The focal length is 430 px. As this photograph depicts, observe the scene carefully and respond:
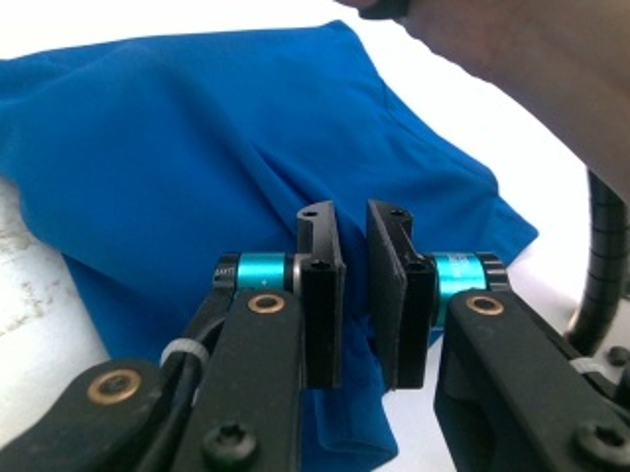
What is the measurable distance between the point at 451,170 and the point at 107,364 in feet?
0.73

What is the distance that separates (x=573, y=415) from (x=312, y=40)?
11.30 inches

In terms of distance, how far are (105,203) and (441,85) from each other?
12.06 inches

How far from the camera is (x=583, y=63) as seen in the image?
127 millimetres

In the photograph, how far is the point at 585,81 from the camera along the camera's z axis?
0.13 metres

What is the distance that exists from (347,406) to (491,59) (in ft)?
0.41

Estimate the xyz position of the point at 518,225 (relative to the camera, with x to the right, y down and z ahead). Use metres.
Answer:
(0.125, -0.007, 0.262)

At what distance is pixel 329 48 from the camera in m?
0.29

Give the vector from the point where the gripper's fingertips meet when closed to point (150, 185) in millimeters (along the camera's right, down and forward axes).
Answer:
(-69, -20, 44)

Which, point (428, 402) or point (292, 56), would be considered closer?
point (428, 402)

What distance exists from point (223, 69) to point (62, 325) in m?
0.16

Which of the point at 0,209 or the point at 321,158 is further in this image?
the point at 321,158

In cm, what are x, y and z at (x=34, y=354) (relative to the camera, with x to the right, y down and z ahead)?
(-8.7, 3.7, 13.1)

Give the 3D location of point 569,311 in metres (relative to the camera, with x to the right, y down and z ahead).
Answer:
(0.150, 0.045, 0.251)

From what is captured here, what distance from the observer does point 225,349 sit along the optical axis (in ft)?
0.21

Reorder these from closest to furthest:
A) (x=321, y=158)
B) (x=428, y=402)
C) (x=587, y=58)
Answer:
1. (x=587, y=58)
2. (x=428, y=402)
3. (x=321, y=158)

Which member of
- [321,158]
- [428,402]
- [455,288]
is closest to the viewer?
[455,288]

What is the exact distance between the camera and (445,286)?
3.45 inches

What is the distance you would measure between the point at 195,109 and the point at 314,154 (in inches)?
2.94

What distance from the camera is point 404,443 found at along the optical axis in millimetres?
162

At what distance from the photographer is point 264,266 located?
0.09 metres

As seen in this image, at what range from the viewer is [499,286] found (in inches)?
3.46

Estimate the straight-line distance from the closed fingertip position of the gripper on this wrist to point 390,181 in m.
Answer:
0.13

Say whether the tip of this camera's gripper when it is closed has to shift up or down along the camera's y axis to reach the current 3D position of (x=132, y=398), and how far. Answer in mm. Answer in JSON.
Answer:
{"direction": "down", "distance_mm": 19}

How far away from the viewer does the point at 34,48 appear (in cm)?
20.4

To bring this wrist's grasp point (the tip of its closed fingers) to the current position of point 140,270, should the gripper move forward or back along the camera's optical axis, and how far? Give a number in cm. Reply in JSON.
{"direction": "forward", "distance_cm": 2.6}
